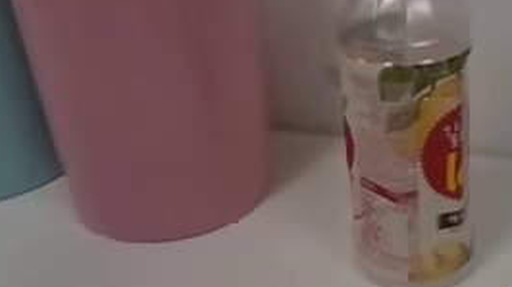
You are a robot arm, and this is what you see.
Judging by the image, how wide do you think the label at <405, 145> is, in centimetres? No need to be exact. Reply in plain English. I'd say 6 cm.
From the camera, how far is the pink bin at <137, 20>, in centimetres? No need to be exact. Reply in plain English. 43 cm from the camera.
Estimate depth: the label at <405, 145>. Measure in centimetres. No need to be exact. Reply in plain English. That's 38 cm.
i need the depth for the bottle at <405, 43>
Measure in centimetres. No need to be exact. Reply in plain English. Somewhere near 36 cm.
